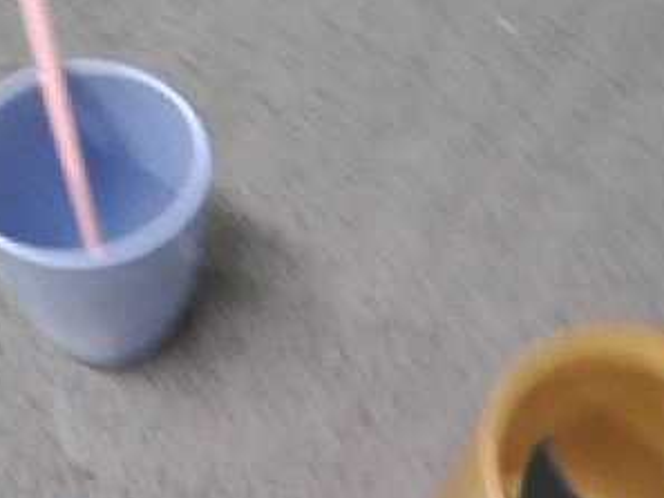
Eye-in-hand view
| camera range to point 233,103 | 49.6 cm |
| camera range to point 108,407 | 41.6 cm |
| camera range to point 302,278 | 45.2 cm |
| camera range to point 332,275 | 45.4 cm |
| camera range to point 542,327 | 45.1 cm |
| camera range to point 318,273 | 45.4 cm |
